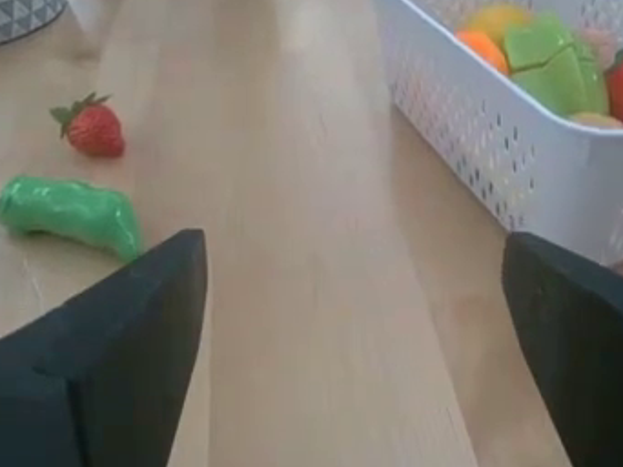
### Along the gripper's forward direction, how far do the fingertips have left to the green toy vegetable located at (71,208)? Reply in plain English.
To be level with the green toy vegetable located at (71,208), the gripper must still advance 17.1 cm.

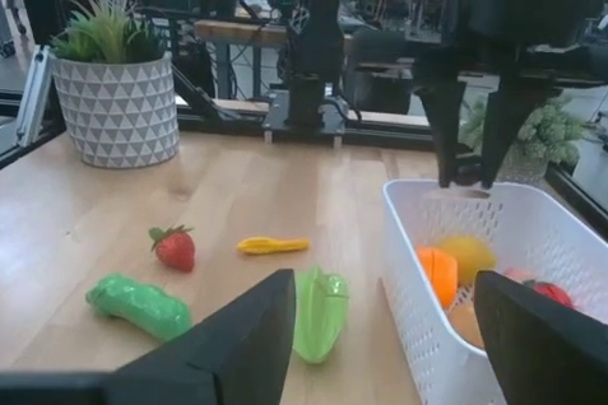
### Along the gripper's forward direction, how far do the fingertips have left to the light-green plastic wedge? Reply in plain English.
To be level with the light-green plastic wedge, the gripper must still advance 15.3 cm.

